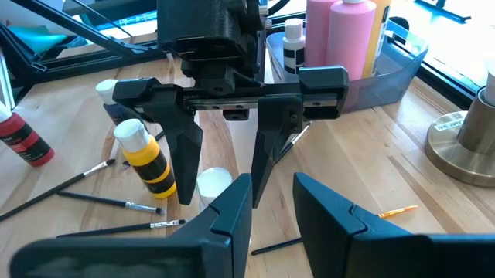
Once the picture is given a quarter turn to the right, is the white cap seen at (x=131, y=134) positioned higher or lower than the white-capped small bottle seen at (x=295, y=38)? higher
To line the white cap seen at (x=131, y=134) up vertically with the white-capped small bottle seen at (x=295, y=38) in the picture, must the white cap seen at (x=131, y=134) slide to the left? no
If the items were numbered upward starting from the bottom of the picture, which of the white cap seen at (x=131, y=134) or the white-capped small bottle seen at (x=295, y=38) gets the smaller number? the white cap
